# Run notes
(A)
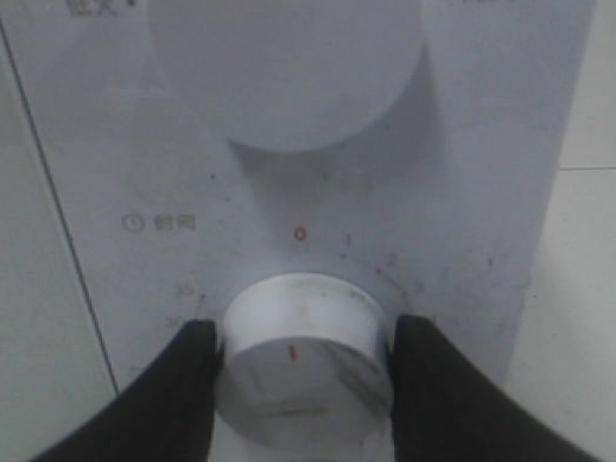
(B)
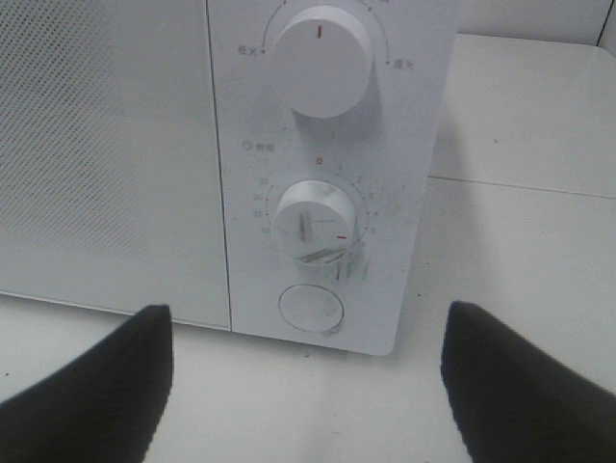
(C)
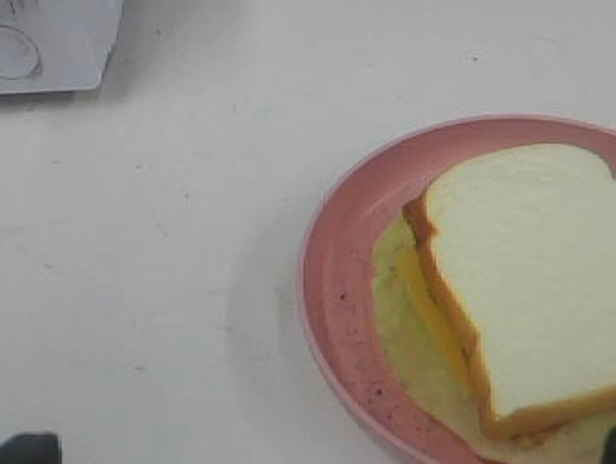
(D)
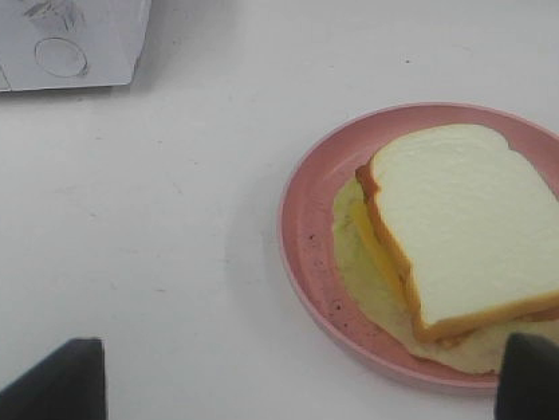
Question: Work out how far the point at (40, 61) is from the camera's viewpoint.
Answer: approx. 50.1cm

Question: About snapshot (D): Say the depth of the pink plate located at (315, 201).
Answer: approx. 44.2cm

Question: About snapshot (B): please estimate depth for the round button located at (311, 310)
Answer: approx. 26.0cm

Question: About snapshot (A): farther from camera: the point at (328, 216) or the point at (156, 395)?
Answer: the point at (328, 216)

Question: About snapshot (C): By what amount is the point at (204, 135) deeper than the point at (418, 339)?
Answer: approx. 12.7cm

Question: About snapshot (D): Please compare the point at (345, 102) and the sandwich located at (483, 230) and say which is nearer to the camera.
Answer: the sandwich located at (483, 230)

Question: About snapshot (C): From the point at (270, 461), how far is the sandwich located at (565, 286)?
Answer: approx. 14.4cm

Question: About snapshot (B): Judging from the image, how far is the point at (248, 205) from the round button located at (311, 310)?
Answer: approx. 7.1cm

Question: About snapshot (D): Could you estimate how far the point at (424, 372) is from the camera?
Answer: approx. 35.9cm

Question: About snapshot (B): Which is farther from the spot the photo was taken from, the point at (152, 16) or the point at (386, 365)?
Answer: the point at (386, 365)

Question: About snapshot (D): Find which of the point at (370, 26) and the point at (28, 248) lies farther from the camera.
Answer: the point at (370, 26)

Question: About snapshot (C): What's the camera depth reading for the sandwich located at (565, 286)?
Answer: approx. 37.1cm

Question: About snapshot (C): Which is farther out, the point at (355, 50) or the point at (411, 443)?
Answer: the point at (355, 50)

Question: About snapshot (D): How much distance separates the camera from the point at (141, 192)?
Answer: approx. 47.2cm

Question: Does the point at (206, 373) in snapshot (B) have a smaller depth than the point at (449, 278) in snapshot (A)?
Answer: no

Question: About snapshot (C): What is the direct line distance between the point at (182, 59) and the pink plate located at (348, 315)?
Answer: approx. 22.3cm

